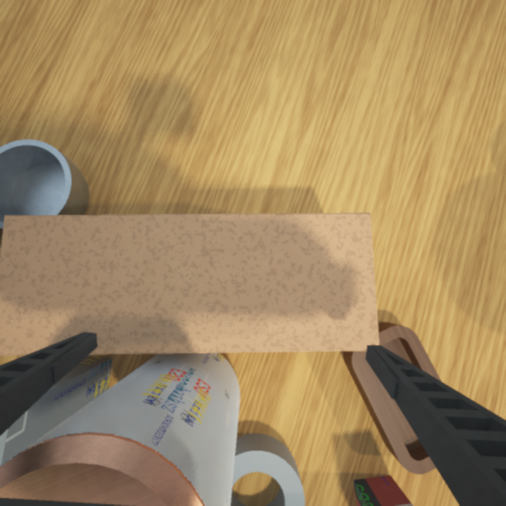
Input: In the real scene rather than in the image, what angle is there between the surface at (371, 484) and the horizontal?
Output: 90°
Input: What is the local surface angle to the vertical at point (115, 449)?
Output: 45°
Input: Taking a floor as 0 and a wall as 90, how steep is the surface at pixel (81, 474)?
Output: 0°
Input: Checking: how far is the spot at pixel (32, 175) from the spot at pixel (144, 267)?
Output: 136mm
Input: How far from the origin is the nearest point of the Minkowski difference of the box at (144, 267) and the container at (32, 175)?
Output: 8mm
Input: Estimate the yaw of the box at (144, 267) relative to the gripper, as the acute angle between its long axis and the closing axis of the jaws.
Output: 3°
